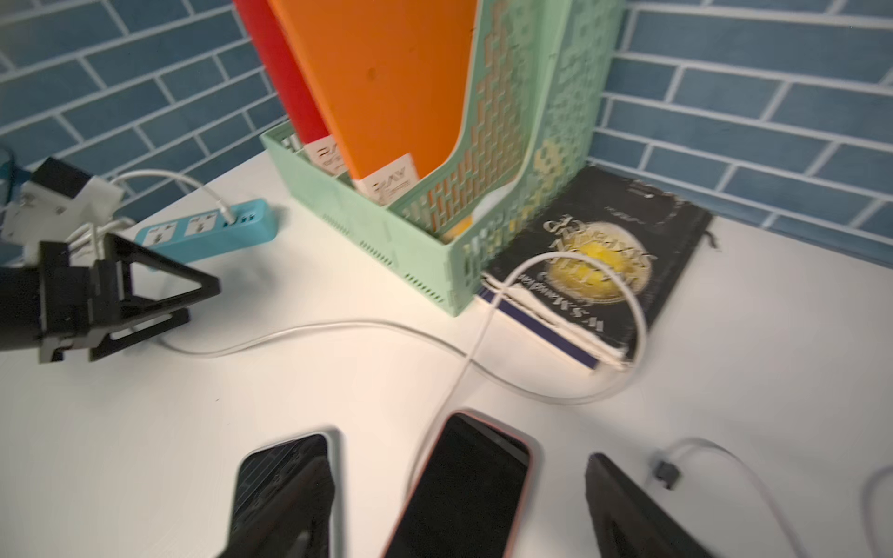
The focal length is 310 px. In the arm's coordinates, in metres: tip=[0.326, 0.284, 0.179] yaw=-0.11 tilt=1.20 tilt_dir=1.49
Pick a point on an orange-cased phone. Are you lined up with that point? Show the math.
Orange-cased phone: at (463, 487)
Spot straight below the gripper: (468, 531)
Error right in the picture: about -0.002 m
Error up in the picture: about 0.024 m
Picture right, in the arm's axes = (cos(yaw), sin(yaw)) = (cos(-0.11), sin(-0.11)) = (0.994, -0.110)
Picture up, in the arm's axes = (-sin(yaw), cos(yaw)) = (0.110, 0.994)
Move = error right * picture right + error up * picture up = -0.002 * (0.994, -0.110) + 0.024 * (0.110, 0.994) = (0.001, 0.024) m
Target = tip + move = (0.326, 0.284) + (0.001, 0.024) = (0.327, 0.308) m
Distance to move = sqrt(0.001^2 + 0.024^2) = 0.024 m
Lined up (within 0.02 m)? 0.024 >= 0.02, so no
